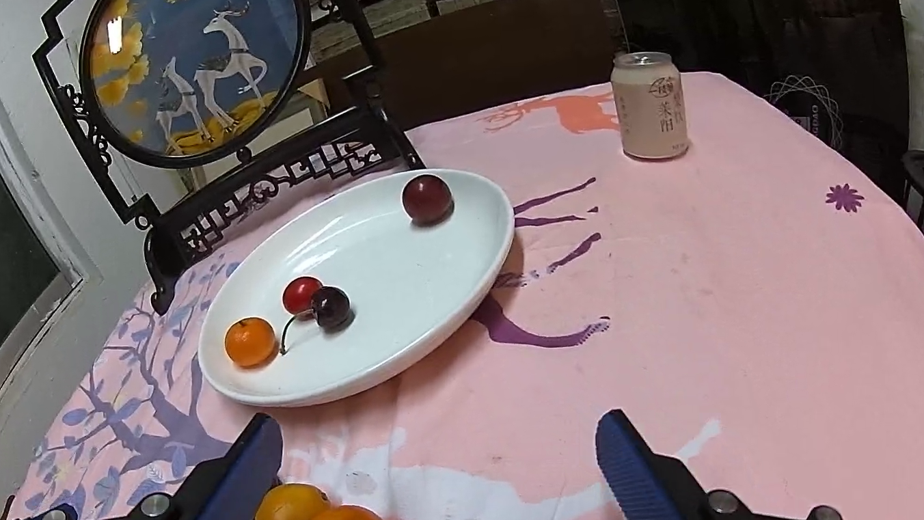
If this photo were rotated 90 degrees counterclockwise, would the dark plum end up above or below the black framed round deer screen?
Above
Knock the black framed round deer screen into the dark plum: which way does the dark plum go on camera, left or right?
Right
